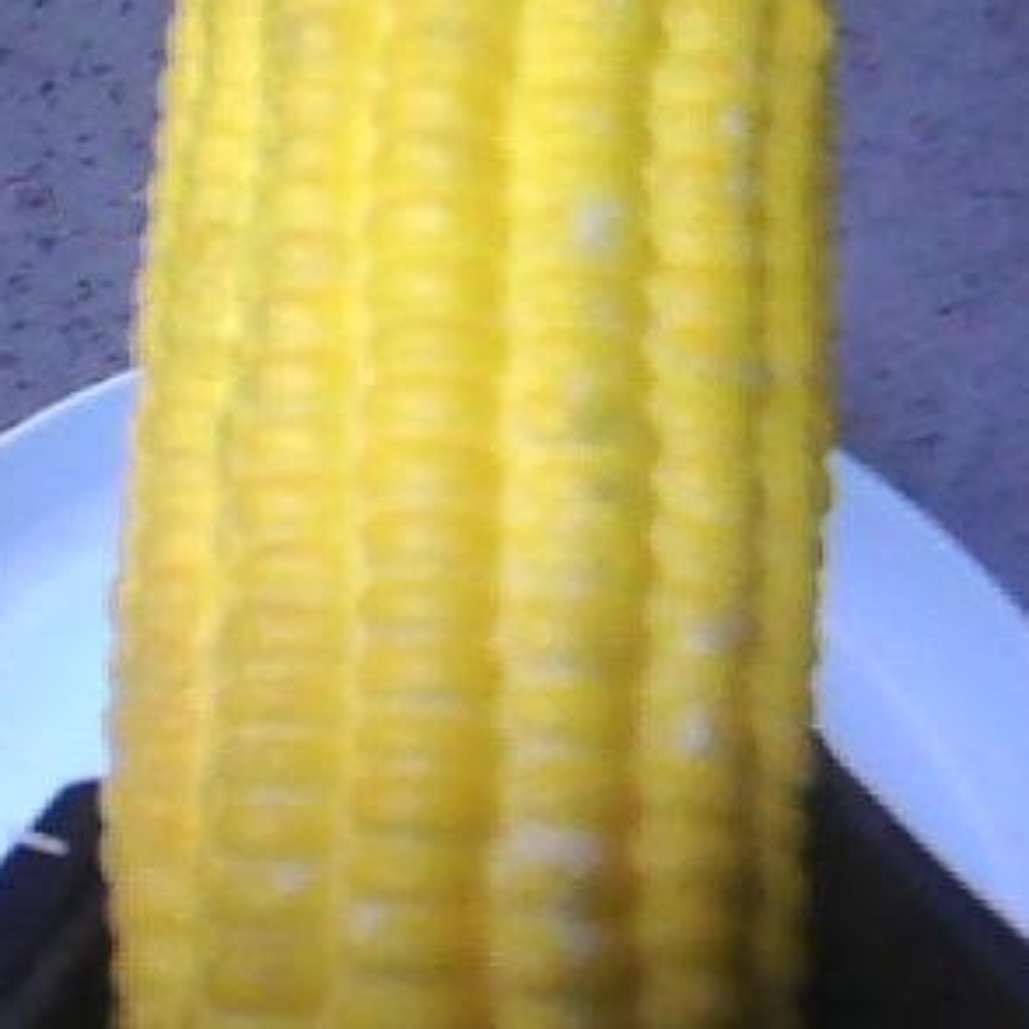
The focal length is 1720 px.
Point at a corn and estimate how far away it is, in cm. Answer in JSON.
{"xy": [470, 589], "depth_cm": 8.5}
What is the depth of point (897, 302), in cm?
27.5
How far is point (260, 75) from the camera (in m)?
0.098
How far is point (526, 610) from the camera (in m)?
0.085
